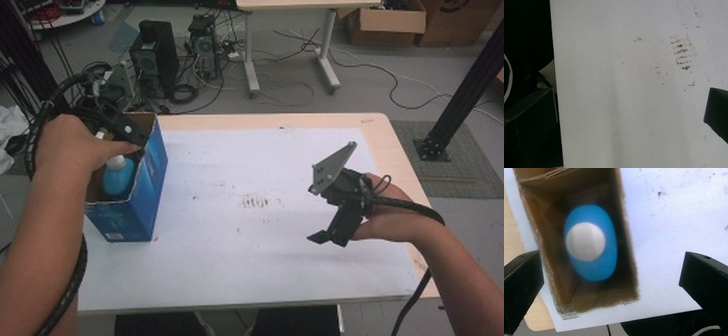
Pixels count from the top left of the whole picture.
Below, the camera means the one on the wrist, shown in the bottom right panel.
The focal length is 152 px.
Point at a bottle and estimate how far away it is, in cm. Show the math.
Location: (601, 269)
Opposite edges: (585, 205), (596, 281)
Size in the image = sqrt((596 - 585)^2 + (281 - 205)^2) = 77 px
Actual size ≈ 8.0 cm
Distance from the camera = focal length * actual size / size in the image = 152 * 8.0 / 77 = 15.8 cm
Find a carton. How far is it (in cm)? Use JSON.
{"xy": [552, 262], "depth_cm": 17.7}
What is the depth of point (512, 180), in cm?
31.7
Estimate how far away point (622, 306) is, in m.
0.338
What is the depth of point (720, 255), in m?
0.295
